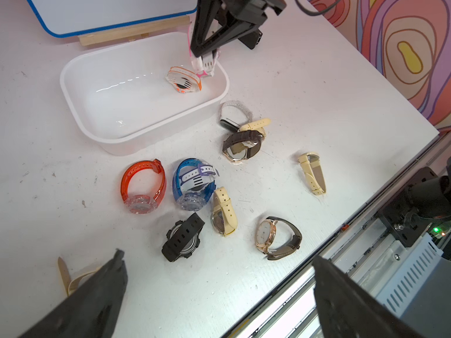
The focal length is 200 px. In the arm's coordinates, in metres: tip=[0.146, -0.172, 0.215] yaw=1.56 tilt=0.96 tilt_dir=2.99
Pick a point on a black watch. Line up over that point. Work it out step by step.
Black watch: pixel (183, 241)
Spot straight below the gripper: (188, 269)
Offset right in the picture: about -0.011 m
Offset up in the picture: about 0.027 m
Picture right, in the arm's axes = (cos(yaw), sin(yaw)) = (cos(1.56), sin(1.56)) = (0.011, 1.000)
Picture up, in the arm's axes = (-sin(yaw), cos(yaw)) = (-1.000, 0.011)
Move = offset right * picture right + offset up * picture up = -0.011 * (0.011, 1.000) + 0.027 * (-1.000, 0.011) = (-0.027, -0.011) m
Target = tip + move = (0.146, -0.172) + (-0.027, -0.011) = (0.119, -0.183) m
Length of the move = sqrt((-0.027)^2 + (-0.011)^2) = 0.029 m
Lined up already (within 0.02 m)? 0.029 >= 0.02, so no
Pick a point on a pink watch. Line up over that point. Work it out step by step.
Pink watch: pixel (202, 66)
Spot straight below the gripper: (188, 269)
Offset right in the picture: about -0.005 m (as if seen from straight overhead; perspective puts the point's pixel right of the landing spot)
Offset up in the picture: about 0.215 m
Picture right, in the arm's axes = (cos(yaw), sin(yaw)) = (cos(1.56), sin(1.56)) = (0.011, 1.000)
Picture up, in the arm's axes = (-sin(yaw), cos(yaw)) = (-1.000, 0.011)
Move = offset right * picture right + offset up * picture up = -0.005 * (0.011, 1.000) + 0.215 * (-1.000, 0.011) = (-0.215, -0.003) m
Target = tip + move = (0.146, -0.172) + (-0.215, -0.003) = (-0.069, -0.175) m
Length of the move = sqrt((-0.215)^2 + (-0.003)^2) = 0.215 m
Lined up already (within 0.02 m)? 0.215 >= 0.02, so no
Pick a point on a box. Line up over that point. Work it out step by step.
Box: pixel (67, 88)
Spot straight below the gripper: (188, 269)
Offset right in the picture: about -0.194 m
Offset up in the picture: about 0.220 m
Picture right, in the arm's axes = (cos(yaw), sin(yaw)) = (cos(1.56), sin(1.56)) = (0.011, 1.000)
Picture up, in the arm's axes = (-sin(yaw), cos(yaw)) = (-1.000, 0.011)
Move = offset right * picture right + offset up * picture up = -0.194 * (0.011, 1.000) + 0.220 * (-1.000, 0.011) = (-0.222, -0.192) m
Target = tip + move = (0.146, -0.172) + (-0.222, -0.192) = (-0.076, -0.364) m
Length of the move = sqrt((-0.222)^2 + (-0.192)^2) = 0.294 m
Lined up already (within 0.02 m)? 0.294 >= 0.02, so no
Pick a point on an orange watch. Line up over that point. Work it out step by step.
Orange watch: pixel (184, 81)
Spot straight below the gripper: (188, 269)
Offset right in the picture: about -0.028 m
Offset up in the picture: about 0.309 m
Picture right, in the arm's axes = (cos(yaw), sin(yaw)) = (cos(1.56), sin(1.56)) = (0.011, 1.000)
Picture up, in the arm's axes = (-sin(yaw), cos(yaw)) = (-1.000, 0.011)
Move = offset right * picture right + offset up * picture up = -0.028 * (0.011, 1.000) + 0.309 * (-1.000, 0.011) = (-0.309, -0.025) m
Target = tip + move = (0.146, -0.172) + (-0.309, -0.025) = (-0.163, -0.197) m
Length of the move = sqrt((-0.309)^2 + (-0.025)^2) = 0.310 m
Lined up already (within 0.02 m)? 0.310 >= 0.02, so no
